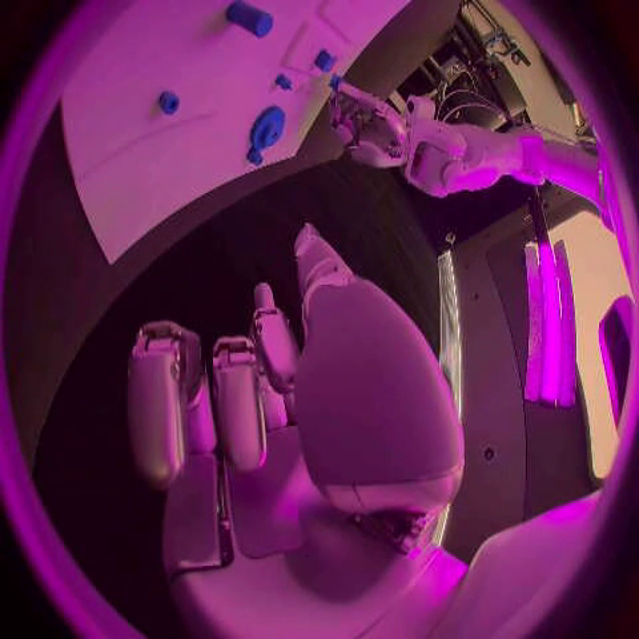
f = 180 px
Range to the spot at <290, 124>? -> 23.8 centimetres
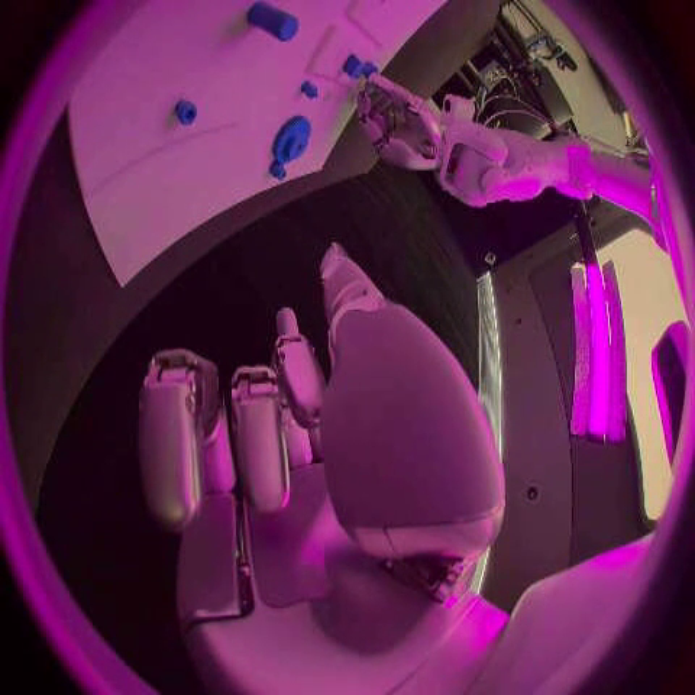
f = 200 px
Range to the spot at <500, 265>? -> 191.9 centimetres
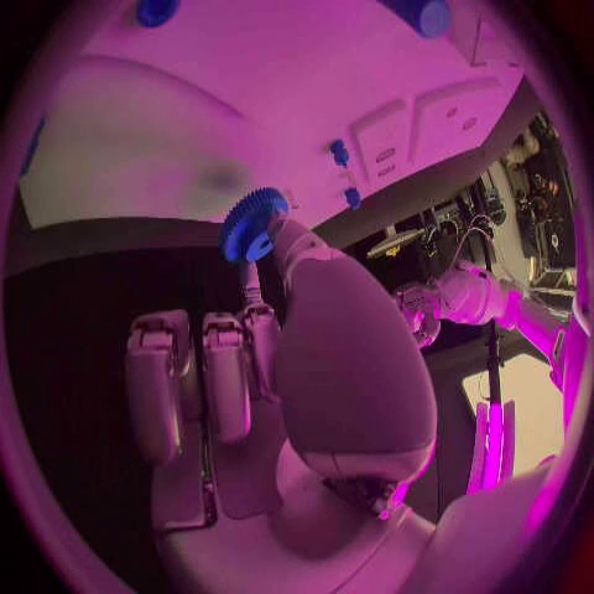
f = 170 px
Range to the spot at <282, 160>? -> 12.8 centimetres
